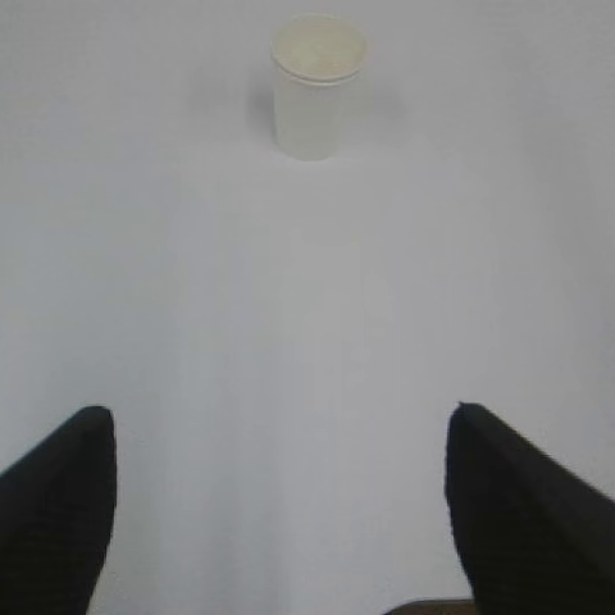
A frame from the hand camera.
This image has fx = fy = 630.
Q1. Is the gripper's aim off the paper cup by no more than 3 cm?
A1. no

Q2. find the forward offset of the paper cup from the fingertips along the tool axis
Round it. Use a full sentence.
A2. The gripper's remaining advance to be level with the paper cup is 41 cm.

